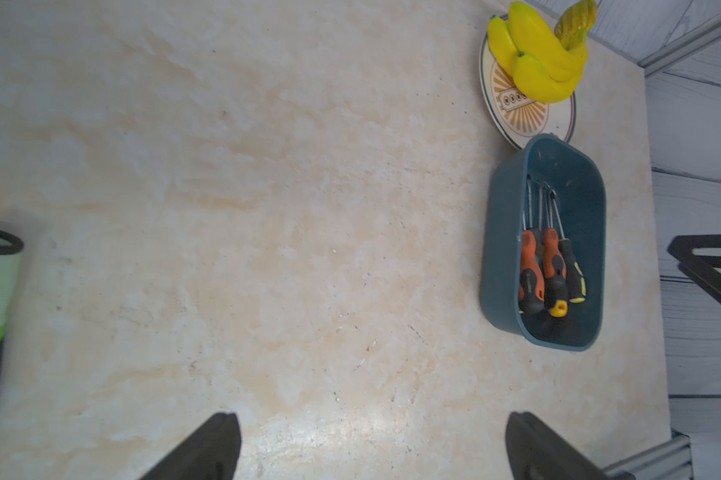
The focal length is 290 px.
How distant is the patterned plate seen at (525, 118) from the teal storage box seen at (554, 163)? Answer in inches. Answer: Approximately 3.1 in
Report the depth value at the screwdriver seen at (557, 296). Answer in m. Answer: Approximately 0.371 m
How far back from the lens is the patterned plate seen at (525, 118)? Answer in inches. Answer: Approximately 17.0 in
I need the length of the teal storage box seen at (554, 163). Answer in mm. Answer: Approximately 249 mm
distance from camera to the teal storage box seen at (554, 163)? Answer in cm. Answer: Approximately 40.8 cm
